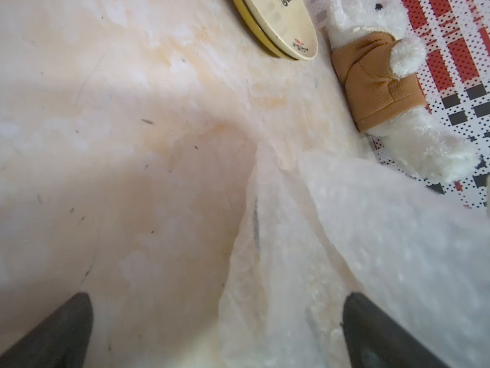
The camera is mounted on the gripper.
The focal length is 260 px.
According to the wrist camera, the white teddy bear @ <379, 79> sits relative to the claw's center line at 16 millimeters up.
The white teddy bear @ <379, 79> lies at roughly 374 millimeters from the camera.
The off-center distance of the white teddy bear @ <379, 79> from the gripper centerline is 237 millimeters to the right.
